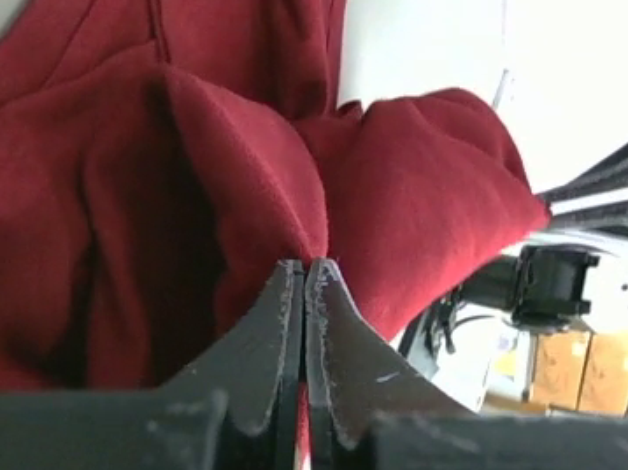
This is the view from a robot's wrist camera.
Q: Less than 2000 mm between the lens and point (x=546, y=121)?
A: Yes.
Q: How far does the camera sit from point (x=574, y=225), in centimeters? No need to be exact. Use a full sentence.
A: The depth of point (x=574, y=225) is 29 cm.
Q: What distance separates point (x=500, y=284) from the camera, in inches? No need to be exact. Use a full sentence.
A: From the viewpoint of this photo, point (x=500, y=284) is 28 in away.
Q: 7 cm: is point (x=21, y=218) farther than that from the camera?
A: Yes.
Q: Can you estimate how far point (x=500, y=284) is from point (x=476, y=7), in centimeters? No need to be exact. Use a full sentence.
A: The 3D distance between point (x=476, y=7) and point (x=500, y=284) comes to 28 cm.
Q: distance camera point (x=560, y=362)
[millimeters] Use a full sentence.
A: The estimated depth of point (x=560, y=362) from the camera is 2715 mm.
